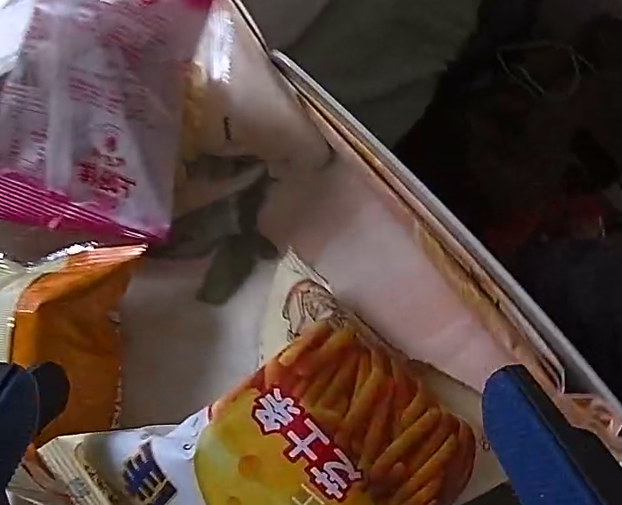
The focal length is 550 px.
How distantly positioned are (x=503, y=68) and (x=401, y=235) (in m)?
0.538

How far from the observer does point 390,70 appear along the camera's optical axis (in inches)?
22.30

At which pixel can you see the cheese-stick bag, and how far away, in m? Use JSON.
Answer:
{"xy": [298, 492], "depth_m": 0.131}

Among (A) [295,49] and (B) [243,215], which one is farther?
(A) [295,49]

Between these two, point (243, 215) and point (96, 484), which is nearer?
point (96, 484)

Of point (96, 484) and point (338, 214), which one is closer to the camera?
point (96, 484)

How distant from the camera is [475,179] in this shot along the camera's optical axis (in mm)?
681

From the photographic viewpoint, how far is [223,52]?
0.757 feet

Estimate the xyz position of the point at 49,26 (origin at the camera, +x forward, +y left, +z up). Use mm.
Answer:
(182, 101, 88)

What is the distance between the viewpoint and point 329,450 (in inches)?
5.40

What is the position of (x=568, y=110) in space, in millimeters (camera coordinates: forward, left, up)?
(645, -343, 179)

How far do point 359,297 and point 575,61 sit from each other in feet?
1.852

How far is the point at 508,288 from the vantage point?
0.157 m

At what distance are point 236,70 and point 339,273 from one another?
0.097 meters

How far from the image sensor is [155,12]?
0.184m

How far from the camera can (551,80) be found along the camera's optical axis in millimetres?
616

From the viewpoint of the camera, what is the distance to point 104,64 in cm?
18.0

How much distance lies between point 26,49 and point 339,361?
17.3 cm
